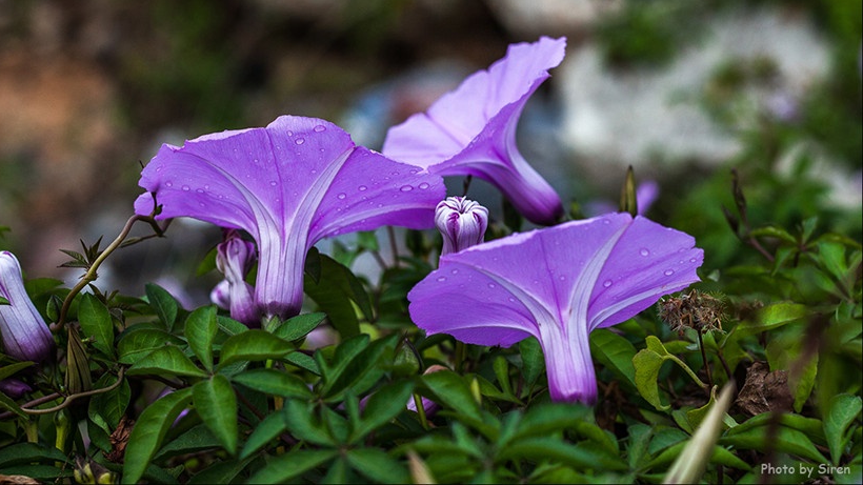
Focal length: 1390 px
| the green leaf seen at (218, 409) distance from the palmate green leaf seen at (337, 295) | 7.6 centimeters. |
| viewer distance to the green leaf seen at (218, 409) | 27.7 centimeters. |
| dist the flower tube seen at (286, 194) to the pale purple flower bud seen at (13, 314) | 6.7 centimeters. |
